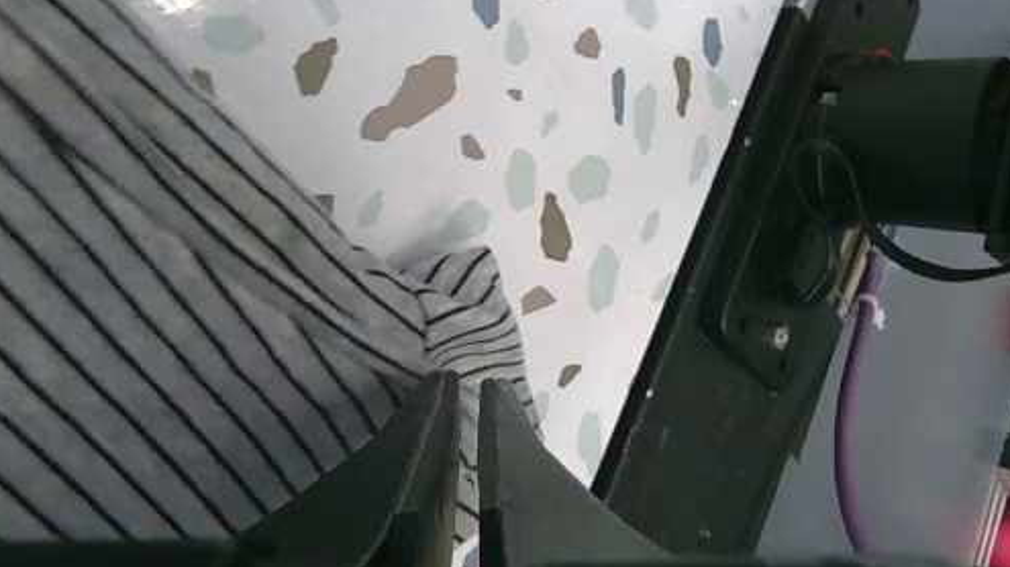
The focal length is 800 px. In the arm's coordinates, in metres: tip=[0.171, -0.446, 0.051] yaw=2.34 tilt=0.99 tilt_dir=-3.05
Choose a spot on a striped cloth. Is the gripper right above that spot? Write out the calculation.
Striped cloth: at (117, 335)
Spot straight below the gripper: (386, 363)
Gap right in the image ≈ -0.050 m
Gap up in the image ≈ 0.013 m
Image right, in the arm's axes = (cos(yaw), sin(yaw)) = (cos(2.34), sin(2.34)) = (-0.696, 0.718)
Image up, in the arm's axes = (-sin(yaw), cos(yaw)) = (-0.718, -0.696)
Move = gap right · image right + gap up · image up = -0.050 · (-0.696, 0.718) + 0.013 · (-0.718, -0.696) = (0.025, -0.045) m
New position = tip + move = (0.171, -0.446) + (0.025, -0.045) = (0.196, -0.491) m
Distance to move = √(0.025² + (-0.045)²) = 0.051 m
Lined up (within 0.02 m)? 0.051 ≥ 0.02, so no
